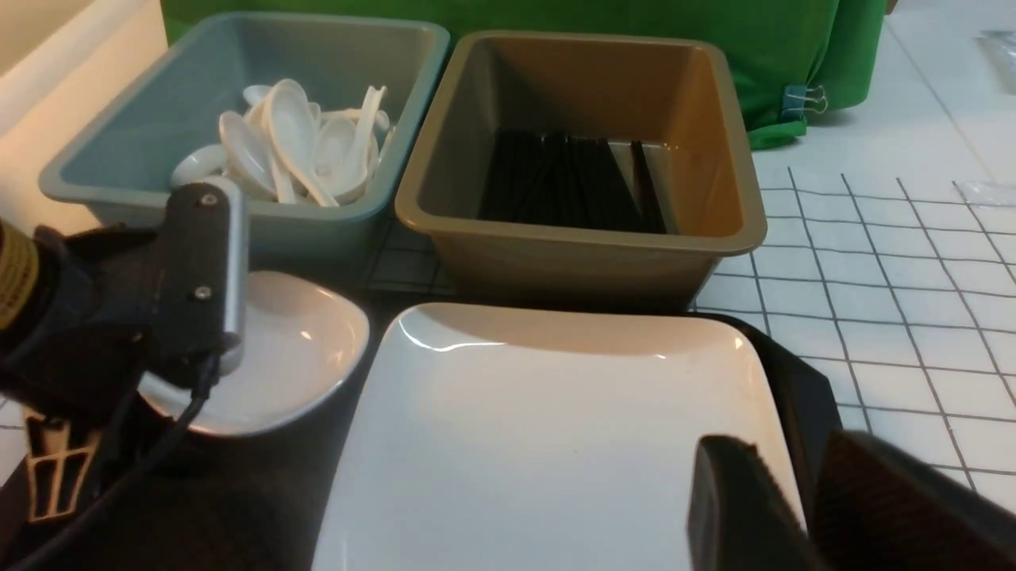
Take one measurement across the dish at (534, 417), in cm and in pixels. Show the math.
True size ~ 24.4 cm
Opposite edges: (348, 436), (783, 439)
Size in the image = sqrt((783 - 348)**2 + (439 - 436)**2) = 435 px
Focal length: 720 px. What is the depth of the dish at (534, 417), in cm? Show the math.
Distance = focal length * true size / size in the image = 720 * 24.4 / 435 = 40.4 cm
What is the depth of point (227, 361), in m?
0.286
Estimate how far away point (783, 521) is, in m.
0.085
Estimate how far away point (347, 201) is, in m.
0.535
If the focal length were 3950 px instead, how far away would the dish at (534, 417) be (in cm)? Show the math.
Distance = focal length * true size / size in the image = 3950 * 24.4 / 435 = 221.6 cm
